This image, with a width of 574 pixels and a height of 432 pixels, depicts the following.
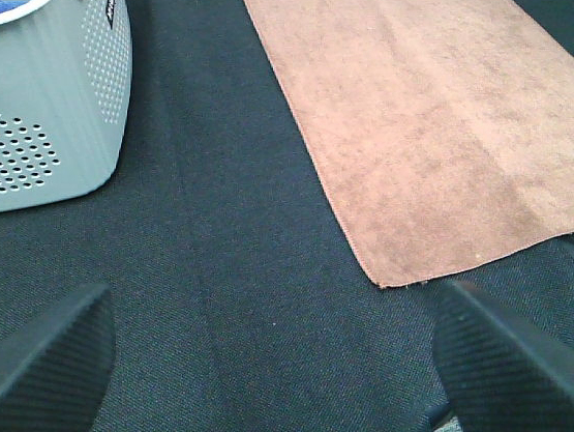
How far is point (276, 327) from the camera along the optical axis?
38.7cm

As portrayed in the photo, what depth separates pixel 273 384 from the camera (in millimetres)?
362

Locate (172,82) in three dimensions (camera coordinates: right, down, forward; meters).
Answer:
(-0.128, -0.148, 0.557)

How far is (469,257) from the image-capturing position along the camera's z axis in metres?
0.423

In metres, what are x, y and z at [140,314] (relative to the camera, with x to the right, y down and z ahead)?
(-0.112, 0.075, 0.393)

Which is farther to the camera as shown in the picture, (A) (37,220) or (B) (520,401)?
(A) (37,220)

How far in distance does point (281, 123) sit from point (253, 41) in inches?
5.75

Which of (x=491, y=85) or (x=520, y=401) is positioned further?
(x=491, y=85)

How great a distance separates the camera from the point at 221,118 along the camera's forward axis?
52.3 centimetres

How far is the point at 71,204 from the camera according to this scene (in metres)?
0.455

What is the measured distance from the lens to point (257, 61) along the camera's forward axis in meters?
0.581

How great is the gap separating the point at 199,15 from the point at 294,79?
17.7cm

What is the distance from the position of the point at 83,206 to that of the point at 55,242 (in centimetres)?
4.1

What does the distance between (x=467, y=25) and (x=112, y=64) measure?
42.5cm

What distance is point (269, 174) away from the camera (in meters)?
0.478

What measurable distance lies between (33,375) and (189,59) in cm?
54.4

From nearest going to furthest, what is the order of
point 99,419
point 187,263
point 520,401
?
point 520,401 → point 99,419 → point 187,263

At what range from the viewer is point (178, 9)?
64.5 cm

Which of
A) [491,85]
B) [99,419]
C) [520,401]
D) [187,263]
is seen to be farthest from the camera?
[491,85]

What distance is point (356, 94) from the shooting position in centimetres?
54.6

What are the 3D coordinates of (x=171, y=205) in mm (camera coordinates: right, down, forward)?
(-104, -9, 455)

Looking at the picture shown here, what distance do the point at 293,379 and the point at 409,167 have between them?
22.7cm

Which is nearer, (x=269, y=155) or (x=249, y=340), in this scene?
(x=249, y=340)
